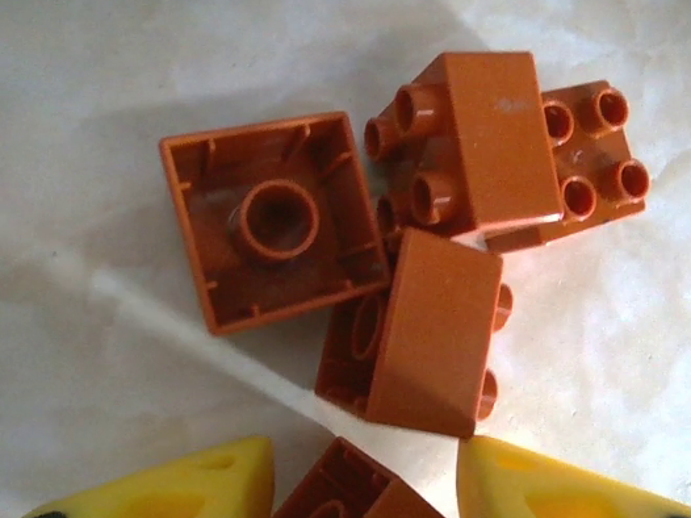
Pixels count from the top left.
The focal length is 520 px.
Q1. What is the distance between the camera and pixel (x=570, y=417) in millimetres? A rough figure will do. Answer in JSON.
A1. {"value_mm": 125}

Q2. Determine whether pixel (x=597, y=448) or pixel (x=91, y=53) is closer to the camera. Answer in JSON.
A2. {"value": "pixel (x=91, y=53)"}

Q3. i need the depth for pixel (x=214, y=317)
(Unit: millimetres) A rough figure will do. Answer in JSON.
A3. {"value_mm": 80}

